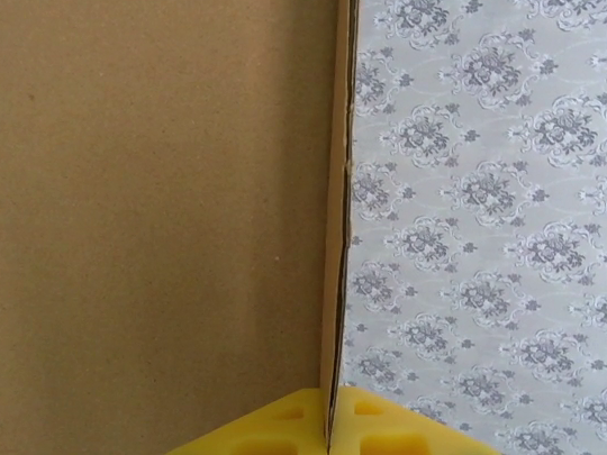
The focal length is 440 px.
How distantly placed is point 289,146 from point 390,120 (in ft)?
1.20

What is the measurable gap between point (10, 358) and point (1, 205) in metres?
0.05

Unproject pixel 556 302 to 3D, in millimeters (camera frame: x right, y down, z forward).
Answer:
(258, 77, 431)

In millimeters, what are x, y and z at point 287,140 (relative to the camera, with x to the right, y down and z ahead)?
(-4, -24, 123)

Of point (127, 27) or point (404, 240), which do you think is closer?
point (127, 27)

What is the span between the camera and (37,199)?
14.0cm

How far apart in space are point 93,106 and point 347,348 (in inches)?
19.38

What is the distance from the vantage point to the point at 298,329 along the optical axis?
119 mm

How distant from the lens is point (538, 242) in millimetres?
424

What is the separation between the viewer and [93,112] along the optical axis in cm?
13.4

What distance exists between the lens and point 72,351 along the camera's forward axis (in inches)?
5.42

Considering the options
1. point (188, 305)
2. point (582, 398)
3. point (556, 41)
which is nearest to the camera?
point (188, 305)

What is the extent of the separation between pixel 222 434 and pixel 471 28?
0.43 meters

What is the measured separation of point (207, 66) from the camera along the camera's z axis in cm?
12.8

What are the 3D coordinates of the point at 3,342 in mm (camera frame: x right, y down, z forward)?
(-96, 37, 143)

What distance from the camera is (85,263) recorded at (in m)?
0.14

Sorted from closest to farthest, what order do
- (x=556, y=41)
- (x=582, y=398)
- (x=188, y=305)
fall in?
1. (x=188, y=305)
2. (x=556, y=41)
3. (x=582, y=398)

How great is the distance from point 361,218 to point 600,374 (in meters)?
0.30

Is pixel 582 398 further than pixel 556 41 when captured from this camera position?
Yes

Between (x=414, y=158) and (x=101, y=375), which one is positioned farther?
(x=414, y=158)

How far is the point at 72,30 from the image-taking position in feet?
0.44

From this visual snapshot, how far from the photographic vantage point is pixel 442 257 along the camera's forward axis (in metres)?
0.48

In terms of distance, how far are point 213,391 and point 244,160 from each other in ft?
0.22
